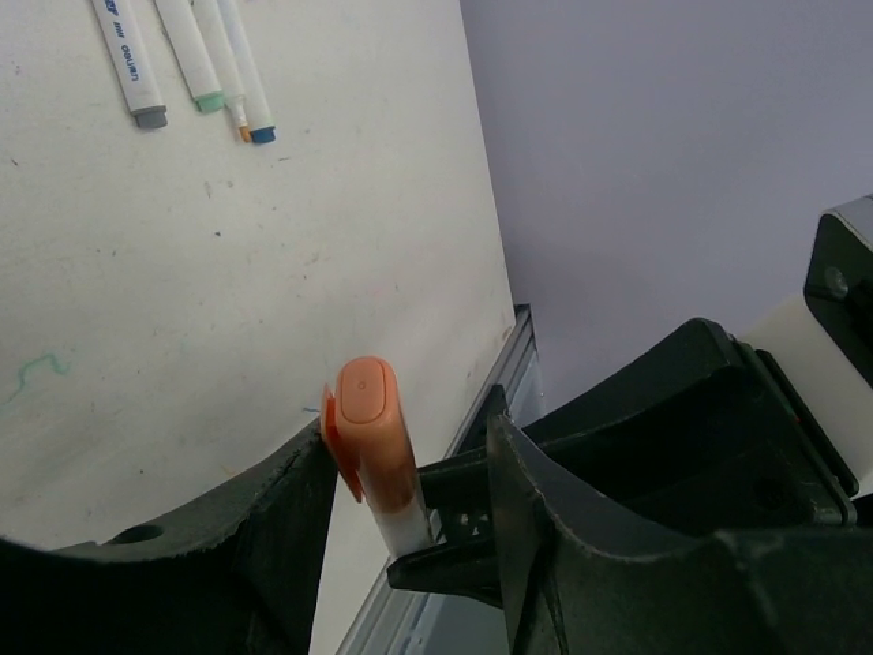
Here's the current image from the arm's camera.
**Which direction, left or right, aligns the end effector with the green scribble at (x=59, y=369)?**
Hmm, left.

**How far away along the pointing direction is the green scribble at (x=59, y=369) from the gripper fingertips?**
The green scribble at (x=59, y=369): 0.030 meters.

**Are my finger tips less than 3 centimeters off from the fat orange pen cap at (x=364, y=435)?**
No.

